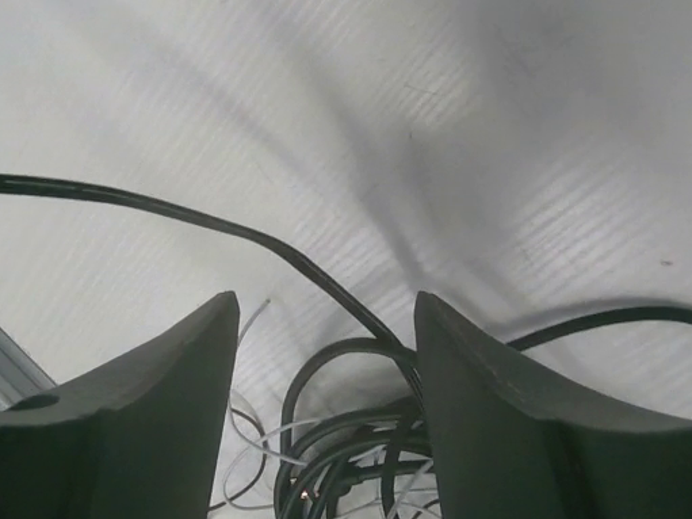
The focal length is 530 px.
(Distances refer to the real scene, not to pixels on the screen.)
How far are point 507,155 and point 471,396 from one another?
118 mm

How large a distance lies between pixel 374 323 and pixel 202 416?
0.111 m

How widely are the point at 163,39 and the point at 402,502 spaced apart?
8.77 inches

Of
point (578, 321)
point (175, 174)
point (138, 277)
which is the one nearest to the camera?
point (578, 321)

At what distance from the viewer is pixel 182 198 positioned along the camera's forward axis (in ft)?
0.738

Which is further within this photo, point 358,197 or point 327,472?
point 327,472

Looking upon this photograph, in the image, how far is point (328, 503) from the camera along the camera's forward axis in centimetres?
23.6

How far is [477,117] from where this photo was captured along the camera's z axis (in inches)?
7.42

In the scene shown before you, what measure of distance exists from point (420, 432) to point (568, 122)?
12.9 centimetres

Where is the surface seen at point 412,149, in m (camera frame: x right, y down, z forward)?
(0.024, -0.041, 0.197)

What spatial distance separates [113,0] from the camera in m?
0.207

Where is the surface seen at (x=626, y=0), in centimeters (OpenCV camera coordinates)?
(8.9, -8.2, 16.9)

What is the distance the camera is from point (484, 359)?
10.0cm

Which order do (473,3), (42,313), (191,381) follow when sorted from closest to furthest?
1. (191,381)
2. (473,3)
3. (42,313)

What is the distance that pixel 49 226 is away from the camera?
0.811ft

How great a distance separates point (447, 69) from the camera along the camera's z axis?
7.33 inches

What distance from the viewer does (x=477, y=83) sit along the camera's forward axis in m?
0.185

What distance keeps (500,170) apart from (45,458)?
0.172 m

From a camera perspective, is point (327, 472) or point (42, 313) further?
point (42, 313)

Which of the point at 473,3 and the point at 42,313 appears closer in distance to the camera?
the point at 473,3

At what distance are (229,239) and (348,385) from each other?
0.082 meters

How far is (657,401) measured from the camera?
20.2 cm

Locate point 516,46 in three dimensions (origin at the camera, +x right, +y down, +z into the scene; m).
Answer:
(0.058, -0.072, 0.179)
